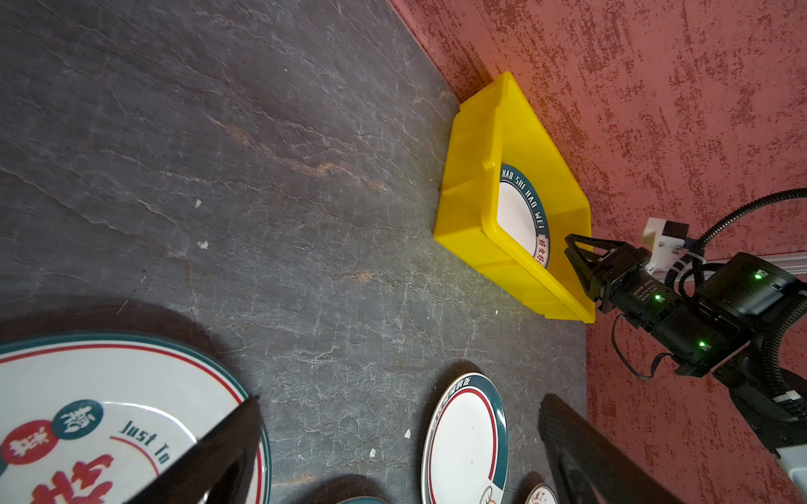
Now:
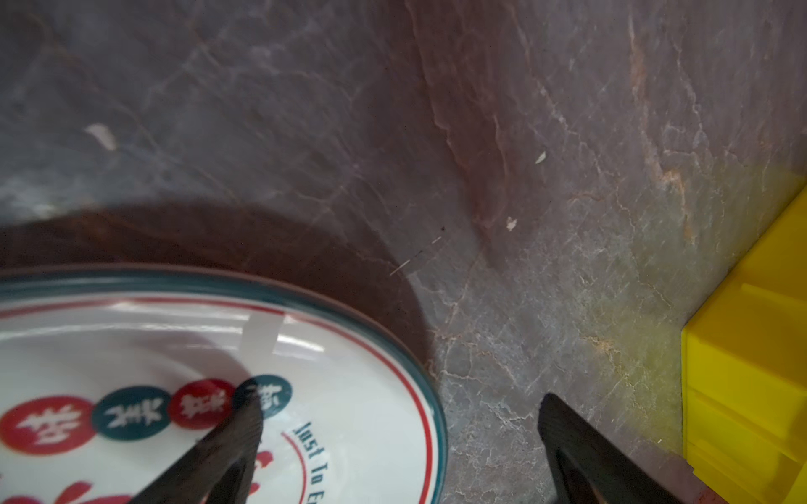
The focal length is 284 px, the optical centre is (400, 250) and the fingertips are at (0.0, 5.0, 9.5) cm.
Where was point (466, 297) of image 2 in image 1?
[199, 299]
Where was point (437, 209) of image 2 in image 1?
[130, 263]
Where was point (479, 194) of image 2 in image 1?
[160, 241]
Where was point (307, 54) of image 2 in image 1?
out of view
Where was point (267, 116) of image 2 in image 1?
out of view
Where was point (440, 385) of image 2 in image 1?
[223, 362]
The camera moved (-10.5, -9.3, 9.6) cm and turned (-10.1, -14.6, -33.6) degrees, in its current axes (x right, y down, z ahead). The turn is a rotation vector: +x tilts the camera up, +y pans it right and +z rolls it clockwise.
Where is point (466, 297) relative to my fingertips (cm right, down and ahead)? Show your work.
Same point in image 1: (199, 299)
Lens distortion: small
With the camera's turn undone = (199, 299) rotated by (10.1, 14.6, 33.6) degrees = (306, 162)
Shift in x = 306 - 466 = -160 px
Pixels from centre = 306 - 400 = -94 px
Depth = (focal length * move right - pixels from centre * move ahead) / shift = (284 * (-10.5) - (-94) * 9.6) / (-160) = (-2982 - (-902.4)) / (-160) = -2079.6 / (-160) = 13.0 cm
Right of the camera ~ 3.0 cm
Down from the camera ~ 2.0 cm
Offset = (right, down, depth) - fingertips = (3.0, 2.0, 13.0) - (0.0, 5.0, 9.5) = (3.0, -3.0, 3.5) cm
Between the fingers? no
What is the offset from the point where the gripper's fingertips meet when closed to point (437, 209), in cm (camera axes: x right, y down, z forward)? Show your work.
Same point in image 1: (130, 263)
Lens distortion: small
With the camera's turn undone = (130, 263) rotated by (10.1, 14.6, 33.6) degrees = (275, 103)
Shift in x = 275 - 437 = -162 px
Pixels from centre = 275 - 400 = -125 px
Depth = (focal length * move right - pixels from centre * move ahead) / shift = (284 * (-10.5) - (-125) * 9.6) / (-162) = (-2982 - (-1200)) / (-162) = -1782 / (-162) = 11.0 cm
Right of the camera = (x - centre x) * depth / focal length = (437 - 400) * 11.0 / 284 = 1.4 cm
Down from the camera = (y - centre y) * depth / focal length = (209 - 250) * 11.0 / 284 = -1.6 cm
Offset = (right, down, depth) - fingertips = (1.4, -1.6, 11.0) - (0.0, 5.0, 9.5) = (1.4, -6.6, 1.5) cm
Between the fingers? no
